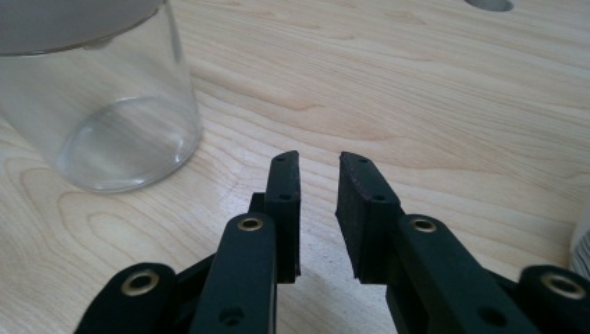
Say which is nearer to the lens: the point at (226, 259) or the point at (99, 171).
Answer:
the point at (226, 259)
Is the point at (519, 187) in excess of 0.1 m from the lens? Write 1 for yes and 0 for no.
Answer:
1
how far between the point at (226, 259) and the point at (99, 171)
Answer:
about 0.109 m
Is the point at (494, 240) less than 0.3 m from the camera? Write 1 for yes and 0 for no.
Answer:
1
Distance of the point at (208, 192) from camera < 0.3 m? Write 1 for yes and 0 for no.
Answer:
1
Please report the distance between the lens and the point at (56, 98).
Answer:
about 0.106 m
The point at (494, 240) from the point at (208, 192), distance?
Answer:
about 0.139 m
